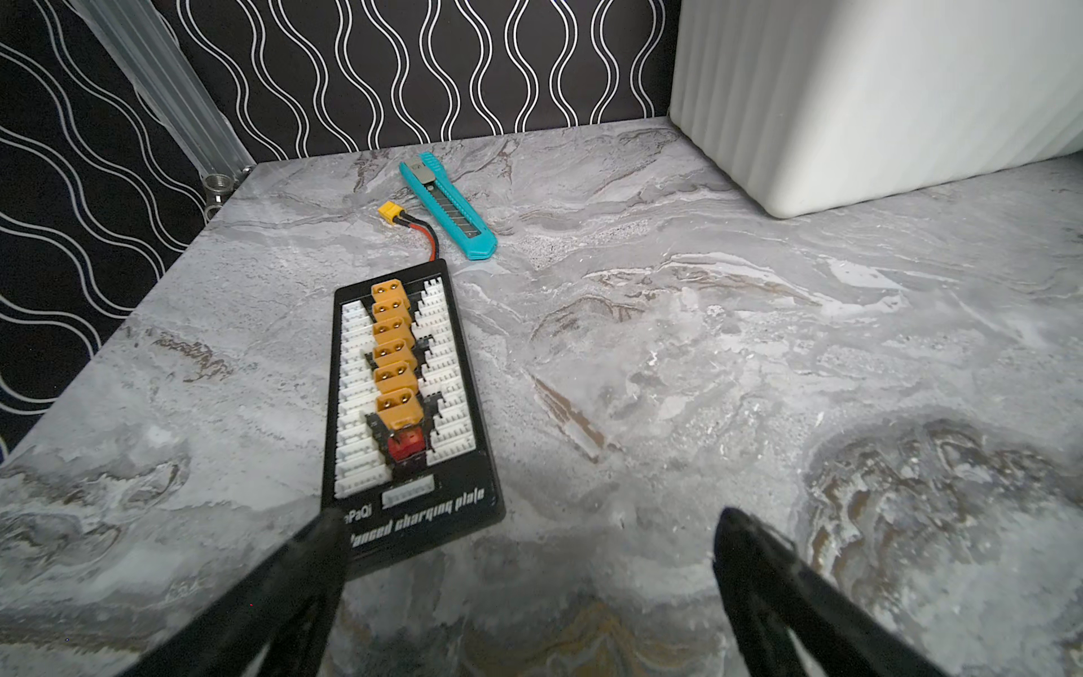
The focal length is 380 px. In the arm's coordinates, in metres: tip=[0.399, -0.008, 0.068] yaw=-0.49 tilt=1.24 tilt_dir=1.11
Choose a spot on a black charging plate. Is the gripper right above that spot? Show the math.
Black charging plate: pixel (404, 376)
Spot straight below the gripper: (548, 589)
Gap right in the picture ≈ -0.061 m
Gap up in the picture ≈ 0.072 m
Picture right, in the arm's axes = (cos(yaw), sin(yaw)) = (cos(-0.49), sin(-0.49)) = (0.882, -0.471)
Picture up, in the arm's axes = (-sin(yaw), cos(yaw)) = (0.471, 0.882)
Move = gap right × picture right + gap up × picture up = -0.061 × (0.882, -0.471) + 0.072 × (0.471, 0.882) = (-0.020, 0.092) m
New position = tip + move = (0.399, -0.008) + (-0.020, 0.092) = (0.379, 0.084) m
Distance to move = √((-0.020)² + 0.092²) = 0.094 m
Lined up (within 0.02 m)? 0.094 ≥ 0.02, so no
